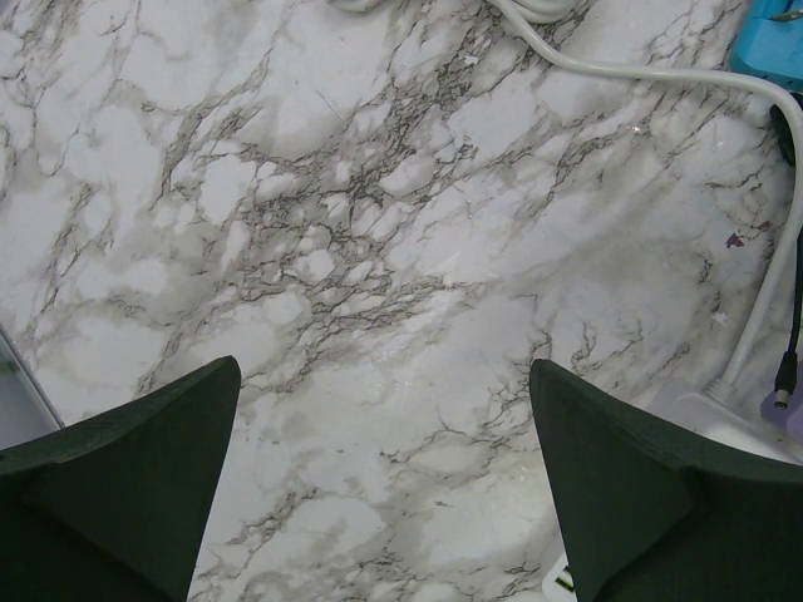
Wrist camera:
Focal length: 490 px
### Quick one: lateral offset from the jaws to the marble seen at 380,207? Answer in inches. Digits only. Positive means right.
-0.4

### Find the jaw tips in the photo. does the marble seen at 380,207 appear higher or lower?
higher

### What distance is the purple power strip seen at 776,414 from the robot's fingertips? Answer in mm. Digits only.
249

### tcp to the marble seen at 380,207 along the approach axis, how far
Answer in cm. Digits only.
19.3

